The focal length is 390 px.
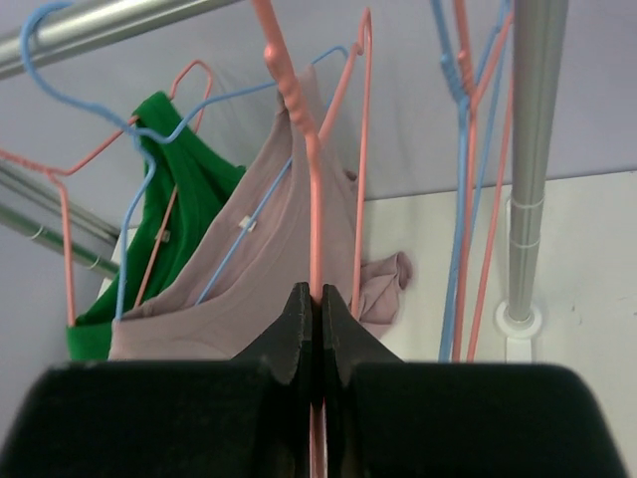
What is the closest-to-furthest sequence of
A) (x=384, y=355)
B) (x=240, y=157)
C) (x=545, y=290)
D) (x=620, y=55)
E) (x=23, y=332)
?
(x=384, y=355) → (x=620, y=55) → (x=545, y=290) → (x=240, y=157) → (x=23, y=332)

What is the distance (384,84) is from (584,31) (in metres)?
0.207

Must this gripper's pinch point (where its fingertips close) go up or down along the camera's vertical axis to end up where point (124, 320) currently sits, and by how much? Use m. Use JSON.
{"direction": "down", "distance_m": 0.038}

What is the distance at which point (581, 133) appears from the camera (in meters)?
0.512

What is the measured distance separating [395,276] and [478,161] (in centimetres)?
20.9

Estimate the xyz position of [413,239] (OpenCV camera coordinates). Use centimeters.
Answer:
(14.8, -0.6, 63.4)

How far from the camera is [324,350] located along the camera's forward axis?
8.6 centimetres

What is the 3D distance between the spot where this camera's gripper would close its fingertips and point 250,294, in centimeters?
24.9

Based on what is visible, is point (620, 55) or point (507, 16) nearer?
point (507, 16)

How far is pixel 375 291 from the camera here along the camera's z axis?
578 mm

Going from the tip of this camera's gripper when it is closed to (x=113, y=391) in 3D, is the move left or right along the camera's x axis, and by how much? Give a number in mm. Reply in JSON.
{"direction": "left", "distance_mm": 16}

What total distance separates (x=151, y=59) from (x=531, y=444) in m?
0.540

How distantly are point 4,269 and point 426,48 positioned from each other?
2.606 ft

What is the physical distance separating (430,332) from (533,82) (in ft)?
1.417

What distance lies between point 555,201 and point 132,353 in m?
0.590

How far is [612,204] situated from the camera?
55.0 cm

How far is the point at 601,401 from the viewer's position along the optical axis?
453 millimetres

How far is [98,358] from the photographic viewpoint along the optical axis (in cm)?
33.9

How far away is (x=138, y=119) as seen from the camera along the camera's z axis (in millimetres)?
373

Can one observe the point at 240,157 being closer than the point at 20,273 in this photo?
Yes

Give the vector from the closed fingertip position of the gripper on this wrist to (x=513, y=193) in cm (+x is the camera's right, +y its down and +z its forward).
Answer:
(13.3, -5.3, 11.7)

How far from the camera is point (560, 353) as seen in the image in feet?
1.605

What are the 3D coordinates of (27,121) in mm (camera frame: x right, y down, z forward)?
(-451, -185, 588)

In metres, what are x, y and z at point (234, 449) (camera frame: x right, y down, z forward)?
(-0.007, 0.016, 0.030)

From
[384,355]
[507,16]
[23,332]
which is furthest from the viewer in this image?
[23,332]

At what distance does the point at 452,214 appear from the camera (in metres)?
0.630

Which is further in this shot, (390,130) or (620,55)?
(390,130)
